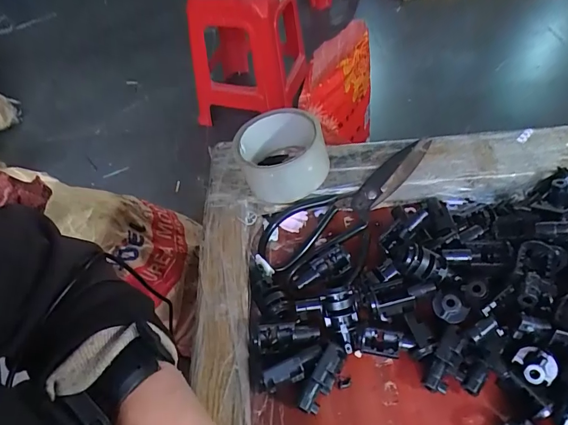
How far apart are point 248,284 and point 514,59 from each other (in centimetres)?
263.6

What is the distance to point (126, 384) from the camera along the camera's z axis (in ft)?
0.762

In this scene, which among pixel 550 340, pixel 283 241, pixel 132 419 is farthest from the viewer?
pixel 283 241

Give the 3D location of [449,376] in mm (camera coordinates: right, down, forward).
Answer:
(125, 124, 305)

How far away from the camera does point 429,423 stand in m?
0.294

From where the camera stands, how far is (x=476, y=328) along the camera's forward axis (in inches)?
11.39

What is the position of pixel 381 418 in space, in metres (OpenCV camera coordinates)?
(0.071, 0.151, 0.297)

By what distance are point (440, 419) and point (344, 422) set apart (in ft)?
0.228

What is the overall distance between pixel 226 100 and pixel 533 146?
1519 mm

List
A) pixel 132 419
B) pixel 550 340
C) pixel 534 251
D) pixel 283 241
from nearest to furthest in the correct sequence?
1. pixel 132 419
2. pixel 550 340
3. pixel 534 251
4. pixel 283 241

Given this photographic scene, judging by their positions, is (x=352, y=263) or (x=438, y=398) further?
(x=352, y=263)

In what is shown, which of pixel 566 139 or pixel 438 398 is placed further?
pixel 566 139

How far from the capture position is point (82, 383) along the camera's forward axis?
232 millimetres

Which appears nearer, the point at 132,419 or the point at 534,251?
the point at 132,419

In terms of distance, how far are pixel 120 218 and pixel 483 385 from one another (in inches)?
22.02

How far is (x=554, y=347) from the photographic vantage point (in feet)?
0.926

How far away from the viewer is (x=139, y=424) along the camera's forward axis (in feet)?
0.733

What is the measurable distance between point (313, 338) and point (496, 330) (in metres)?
0.134

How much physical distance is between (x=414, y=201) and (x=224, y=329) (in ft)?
0.746

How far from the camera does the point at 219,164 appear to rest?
17.94 inches

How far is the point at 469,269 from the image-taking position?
327 mm

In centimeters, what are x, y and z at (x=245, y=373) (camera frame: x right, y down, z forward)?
(-2.9, 12.2, 30.8)

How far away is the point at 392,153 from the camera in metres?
0.419
